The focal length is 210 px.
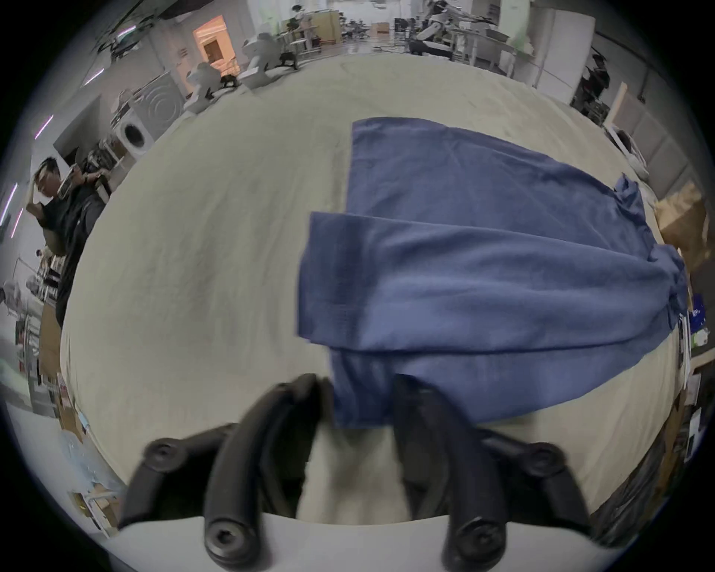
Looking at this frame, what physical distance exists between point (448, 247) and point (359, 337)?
100mm

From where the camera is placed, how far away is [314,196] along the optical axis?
15.1 centimetres

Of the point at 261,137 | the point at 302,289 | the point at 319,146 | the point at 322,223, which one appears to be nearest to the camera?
the point at 302,289

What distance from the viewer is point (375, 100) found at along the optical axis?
0.22m

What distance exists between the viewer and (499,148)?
16.2 cm

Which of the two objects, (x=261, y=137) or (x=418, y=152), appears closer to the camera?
(x=418, y=152)

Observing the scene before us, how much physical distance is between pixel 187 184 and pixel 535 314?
0.40 meters

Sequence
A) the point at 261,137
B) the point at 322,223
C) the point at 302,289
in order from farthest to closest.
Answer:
the point at 261,137
the point at 322,223
the point at 302,289

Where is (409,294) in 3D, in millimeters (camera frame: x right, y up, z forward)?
(38, -5, 151)

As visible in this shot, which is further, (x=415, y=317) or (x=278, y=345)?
(x=415, y=317)

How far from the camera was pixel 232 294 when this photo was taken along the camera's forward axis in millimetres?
128

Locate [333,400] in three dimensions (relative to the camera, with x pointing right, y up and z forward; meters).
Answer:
(-0.016, -0.073, 0.123)

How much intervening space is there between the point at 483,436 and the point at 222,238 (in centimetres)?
21.1

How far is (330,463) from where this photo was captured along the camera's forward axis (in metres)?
0.09

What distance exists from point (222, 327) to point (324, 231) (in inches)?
4.08

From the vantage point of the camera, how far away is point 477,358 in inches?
5.30

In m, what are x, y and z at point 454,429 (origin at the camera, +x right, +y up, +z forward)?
(0.043, -0.063, 0.073)

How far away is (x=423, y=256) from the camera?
15.9cm

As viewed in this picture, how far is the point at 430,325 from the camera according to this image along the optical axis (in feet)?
0.46

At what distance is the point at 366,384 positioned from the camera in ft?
0.44

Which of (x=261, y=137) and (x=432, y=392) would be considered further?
(x=261, y=137)

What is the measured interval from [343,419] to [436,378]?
0.07 meters

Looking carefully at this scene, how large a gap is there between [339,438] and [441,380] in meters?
0.08
